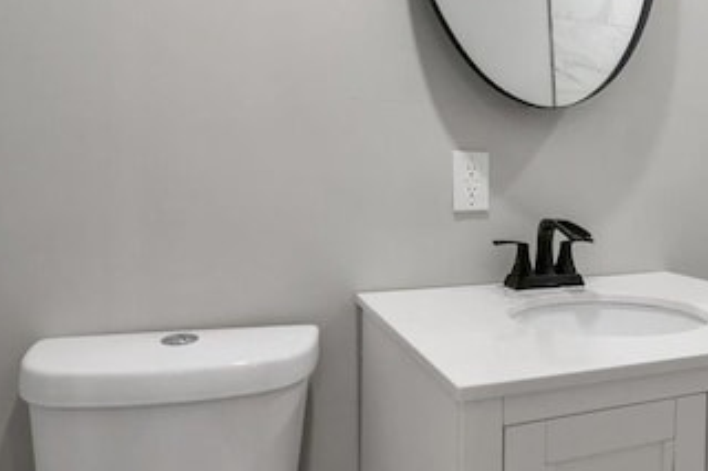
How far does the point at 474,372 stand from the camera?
73 centimetres

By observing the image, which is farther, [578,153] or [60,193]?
[578,153]

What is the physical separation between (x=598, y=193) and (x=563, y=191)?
90 millimetres

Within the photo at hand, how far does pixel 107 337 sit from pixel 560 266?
83 centimetres

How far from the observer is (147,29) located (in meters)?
1.04

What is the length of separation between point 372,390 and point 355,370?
9cm

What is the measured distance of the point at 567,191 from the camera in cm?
124

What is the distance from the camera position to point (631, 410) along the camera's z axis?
0.77 metres

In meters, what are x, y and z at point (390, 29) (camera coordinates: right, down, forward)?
(0.07, -0.40, 1.12)

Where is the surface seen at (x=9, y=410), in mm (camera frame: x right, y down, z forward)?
(-539, 269, 1086)

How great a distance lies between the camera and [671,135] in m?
1.28

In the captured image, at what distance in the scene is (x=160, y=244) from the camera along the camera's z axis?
109 cm

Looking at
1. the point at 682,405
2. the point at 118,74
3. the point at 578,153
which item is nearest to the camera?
the point at 682,405

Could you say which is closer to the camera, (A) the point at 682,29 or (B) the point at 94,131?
(B) the point at 94,131

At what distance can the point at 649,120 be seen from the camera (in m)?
1.27

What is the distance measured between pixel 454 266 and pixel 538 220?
0.69ft

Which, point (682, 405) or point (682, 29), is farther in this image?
point (682, 29)

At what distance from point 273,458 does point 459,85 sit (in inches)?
29.1

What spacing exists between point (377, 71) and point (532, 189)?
1.34ft

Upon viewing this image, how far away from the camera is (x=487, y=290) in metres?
1.17

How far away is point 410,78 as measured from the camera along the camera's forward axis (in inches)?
44.8

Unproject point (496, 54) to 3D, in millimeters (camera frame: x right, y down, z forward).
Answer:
(290, -368, 1142)

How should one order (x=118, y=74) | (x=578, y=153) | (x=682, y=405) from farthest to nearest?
(x=578, y=153) > (x=118, y=74) > (x=682, y=405)
